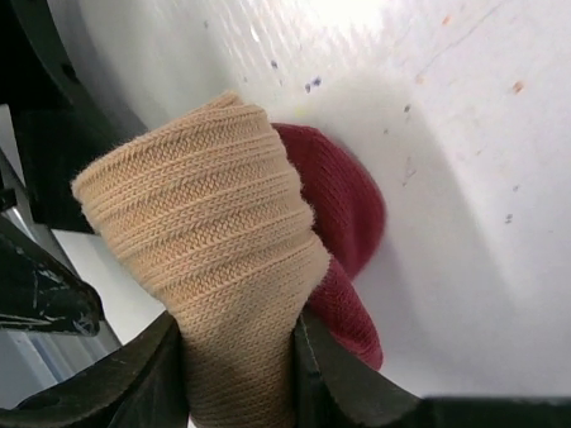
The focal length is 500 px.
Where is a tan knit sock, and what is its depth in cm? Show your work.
Pixel: (194, 204)
Endpoints: (157, 129), (291, 385)
Size in the image = √((291 − 157)² + (385 − 129)²) = 289 px
Actual size ≈ 6.7 cm
Depth = focal length × actual size / size in the image = 500 × 6.7 / 289 = 11.6 cm
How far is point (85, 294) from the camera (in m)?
0.136
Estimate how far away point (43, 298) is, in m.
0.137
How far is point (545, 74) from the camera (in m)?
0.135
